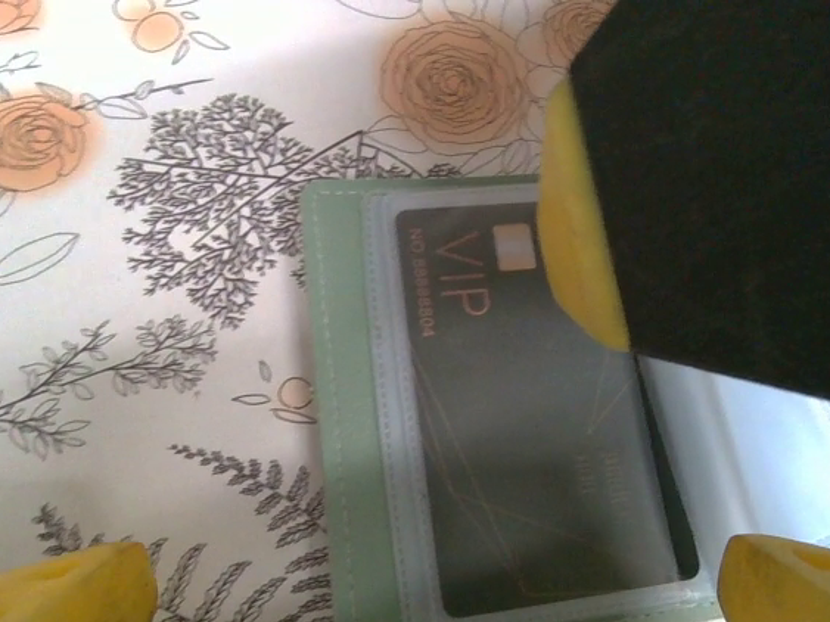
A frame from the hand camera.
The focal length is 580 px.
Q: Which way must you shift to be aligned with the sage-green card holder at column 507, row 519: left or right?
A: right
Q: Is the black VIP credit card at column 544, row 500 left or right of the robot hand?
A: right
Q: would 1 cm of forward travel leave the gripper short of the black VIP credit card
True or false?
A: true
